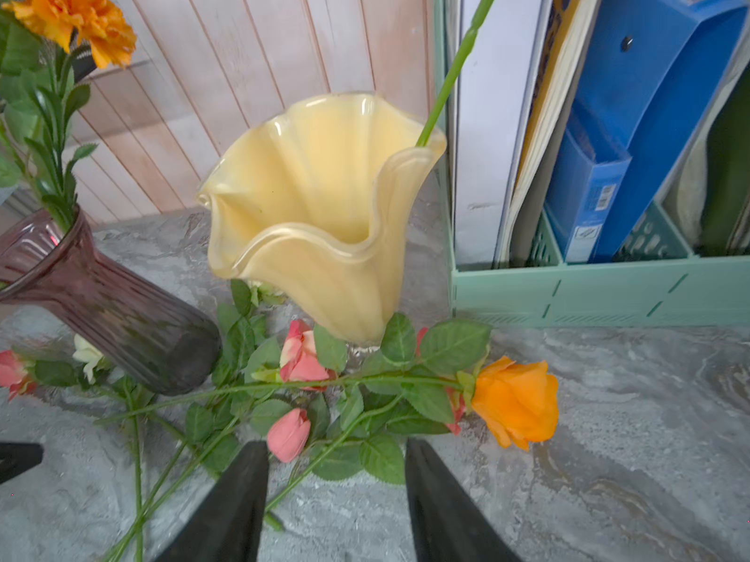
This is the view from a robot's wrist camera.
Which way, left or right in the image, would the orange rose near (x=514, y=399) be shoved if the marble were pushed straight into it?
left
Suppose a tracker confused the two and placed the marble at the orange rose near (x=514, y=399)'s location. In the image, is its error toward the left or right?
left
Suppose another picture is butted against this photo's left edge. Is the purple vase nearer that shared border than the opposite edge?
yes
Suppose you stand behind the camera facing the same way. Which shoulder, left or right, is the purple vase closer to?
left
